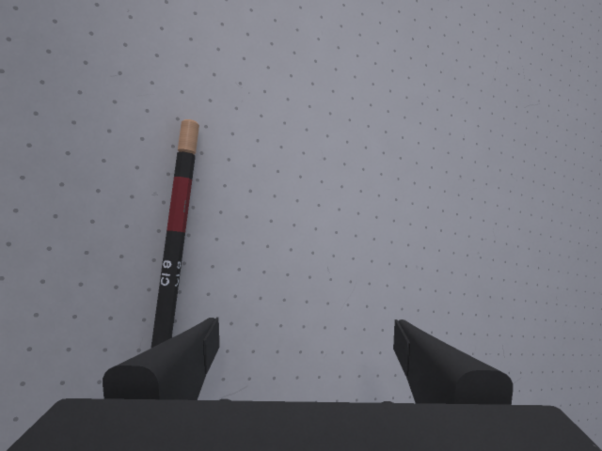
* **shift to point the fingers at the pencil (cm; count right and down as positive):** (-5.2, -3.4)
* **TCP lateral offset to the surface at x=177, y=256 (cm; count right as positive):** -5.1
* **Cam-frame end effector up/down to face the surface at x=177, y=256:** up
